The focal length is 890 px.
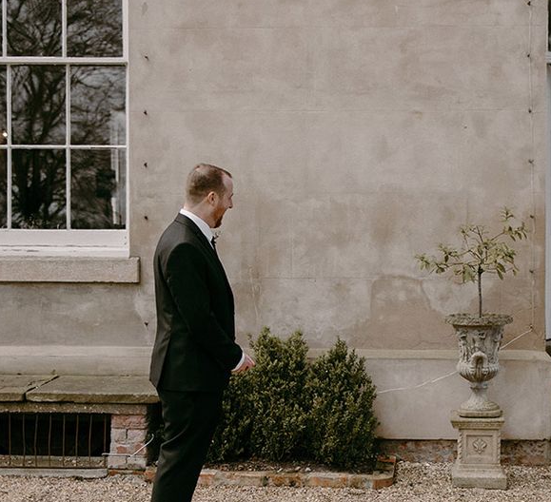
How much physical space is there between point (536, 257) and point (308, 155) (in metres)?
1.93

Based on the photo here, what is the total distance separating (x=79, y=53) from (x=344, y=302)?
117 inches

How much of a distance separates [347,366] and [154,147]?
2289 millimetres

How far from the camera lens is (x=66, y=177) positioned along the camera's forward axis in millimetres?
7323

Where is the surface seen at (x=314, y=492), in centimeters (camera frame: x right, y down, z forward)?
(27, 167, 612)

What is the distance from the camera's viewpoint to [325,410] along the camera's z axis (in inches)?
251

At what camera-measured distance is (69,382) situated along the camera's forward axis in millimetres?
6730

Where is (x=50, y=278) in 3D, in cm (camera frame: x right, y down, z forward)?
(-180, 22, 703)

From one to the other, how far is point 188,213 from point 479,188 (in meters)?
3.20

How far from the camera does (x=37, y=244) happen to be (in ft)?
24.0

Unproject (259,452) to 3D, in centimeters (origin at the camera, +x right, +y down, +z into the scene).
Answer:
(-12, 147, 648)

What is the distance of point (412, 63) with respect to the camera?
6978 mm

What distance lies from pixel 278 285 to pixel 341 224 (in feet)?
2.27

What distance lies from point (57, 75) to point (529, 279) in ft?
13.6

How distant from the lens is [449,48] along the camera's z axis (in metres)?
6.96

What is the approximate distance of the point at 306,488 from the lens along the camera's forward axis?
6188 millimetres

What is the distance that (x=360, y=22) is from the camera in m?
6.97

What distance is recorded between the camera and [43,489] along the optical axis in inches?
243
